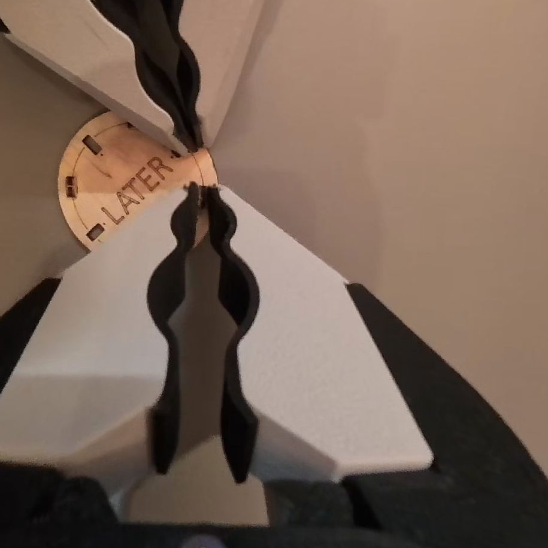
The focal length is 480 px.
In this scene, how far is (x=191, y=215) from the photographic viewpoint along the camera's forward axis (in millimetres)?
121

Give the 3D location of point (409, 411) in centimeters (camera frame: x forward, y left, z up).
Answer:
(7.6, -1.8, -1.9)

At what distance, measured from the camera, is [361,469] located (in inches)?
2.68

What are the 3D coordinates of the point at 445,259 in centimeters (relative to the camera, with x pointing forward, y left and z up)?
(16.9, -5.4, 0.7)

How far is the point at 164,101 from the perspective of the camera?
0.378ft

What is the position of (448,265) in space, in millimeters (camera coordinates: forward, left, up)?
(170, -55, 5)

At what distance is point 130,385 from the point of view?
0.07 metres

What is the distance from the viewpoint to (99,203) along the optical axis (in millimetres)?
152

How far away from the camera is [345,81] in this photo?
0.482 ft

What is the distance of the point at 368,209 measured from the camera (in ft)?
0.53

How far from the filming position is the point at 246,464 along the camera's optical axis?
0.08 metres

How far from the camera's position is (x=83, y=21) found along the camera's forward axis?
0.09 meters
